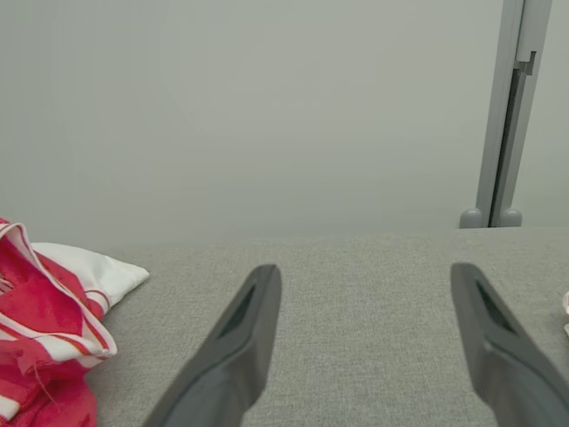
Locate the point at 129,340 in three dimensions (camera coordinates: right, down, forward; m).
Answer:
(-0.105, 0.089, 0.318)

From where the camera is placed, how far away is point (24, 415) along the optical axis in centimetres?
24.6

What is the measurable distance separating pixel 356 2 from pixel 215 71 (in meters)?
0.231

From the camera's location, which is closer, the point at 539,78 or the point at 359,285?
the point at 359,285

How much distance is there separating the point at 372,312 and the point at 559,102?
0.563 m

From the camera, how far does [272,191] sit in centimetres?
77.0

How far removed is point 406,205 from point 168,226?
42.5 cm

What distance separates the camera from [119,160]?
30.54 inches

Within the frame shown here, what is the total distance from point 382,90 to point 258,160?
23.2cm

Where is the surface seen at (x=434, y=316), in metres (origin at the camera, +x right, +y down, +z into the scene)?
(0.106, 0.073, 0.289)

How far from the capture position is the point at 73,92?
733 millimetres

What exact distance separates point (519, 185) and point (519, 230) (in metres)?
0.353

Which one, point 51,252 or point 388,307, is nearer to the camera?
point 388,307

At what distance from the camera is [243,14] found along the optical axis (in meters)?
0.653

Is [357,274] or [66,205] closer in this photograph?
[357,274]

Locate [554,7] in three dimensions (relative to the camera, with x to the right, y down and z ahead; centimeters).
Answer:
(39.2, -30.7, 58.0)

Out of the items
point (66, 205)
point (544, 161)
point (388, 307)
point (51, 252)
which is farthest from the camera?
point (66, 205)

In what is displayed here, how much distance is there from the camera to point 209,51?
682 mm

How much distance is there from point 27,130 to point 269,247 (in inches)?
21.09

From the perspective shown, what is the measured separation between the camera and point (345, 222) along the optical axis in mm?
778

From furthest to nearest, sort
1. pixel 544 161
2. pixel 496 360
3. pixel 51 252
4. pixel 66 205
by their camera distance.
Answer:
pixel 66 205, pixel 544 161, pixel 51 252, pixel 496 360

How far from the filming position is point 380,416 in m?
0.222

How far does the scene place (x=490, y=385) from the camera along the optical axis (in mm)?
72
